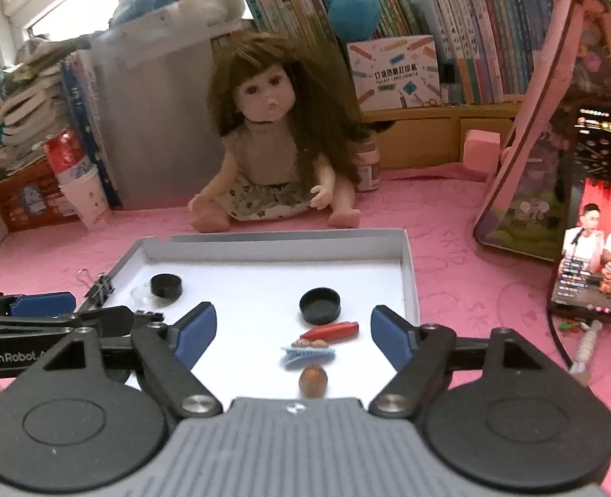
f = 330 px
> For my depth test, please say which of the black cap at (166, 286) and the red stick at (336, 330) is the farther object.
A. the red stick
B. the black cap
B
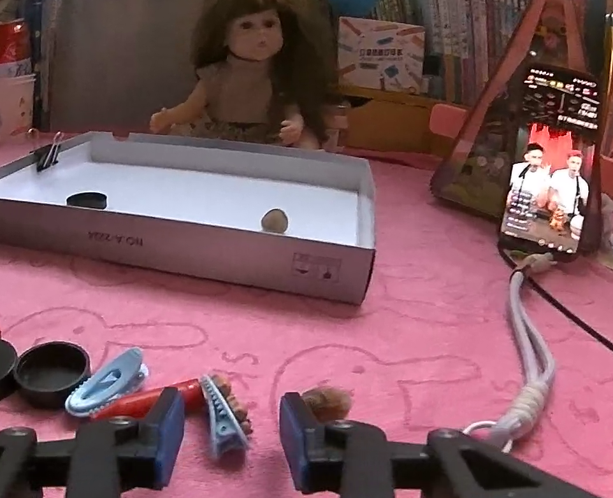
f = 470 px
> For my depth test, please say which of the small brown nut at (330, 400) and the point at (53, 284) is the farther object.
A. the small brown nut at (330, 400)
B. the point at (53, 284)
B
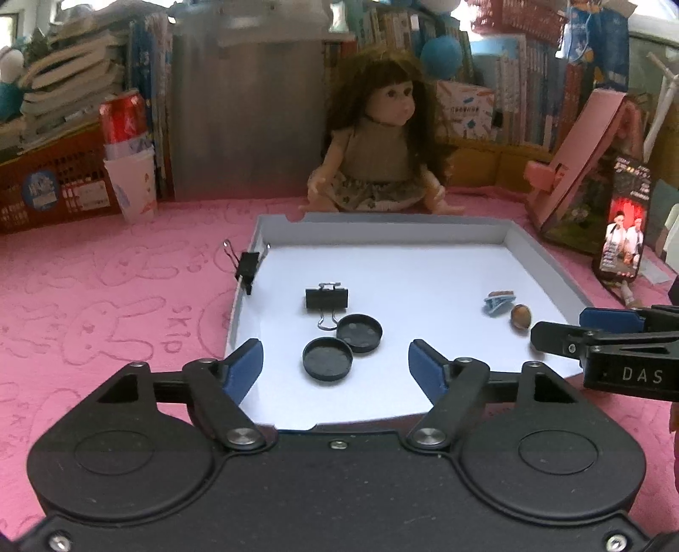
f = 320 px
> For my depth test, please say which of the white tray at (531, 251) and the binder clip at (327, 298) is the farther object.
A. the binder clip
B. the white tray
B
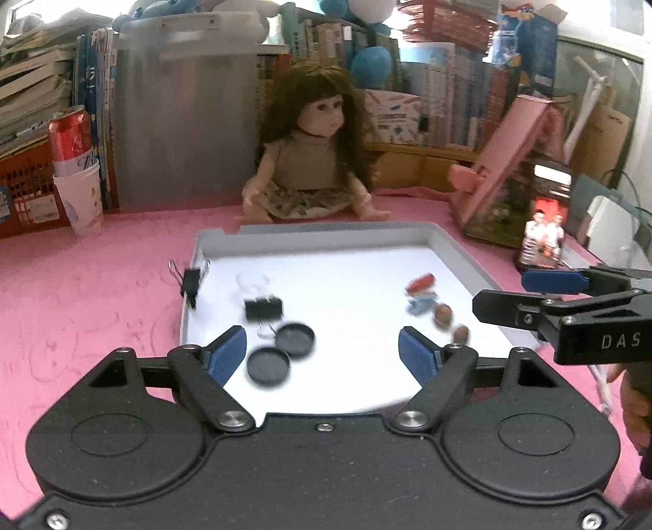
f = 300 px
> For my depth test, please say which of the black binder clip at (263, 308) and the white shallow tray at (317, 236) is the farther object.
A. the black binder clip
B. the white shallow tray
B
